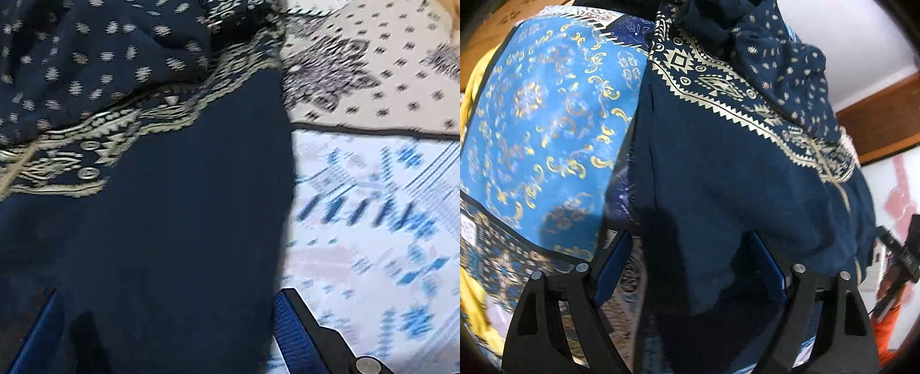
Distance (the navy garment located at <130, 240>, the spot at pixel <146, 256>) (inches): 0.5
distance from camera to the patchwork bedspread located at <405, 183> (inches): 5.3
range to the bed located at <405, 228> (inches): 4.8
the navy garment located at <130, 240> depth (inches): 5.5
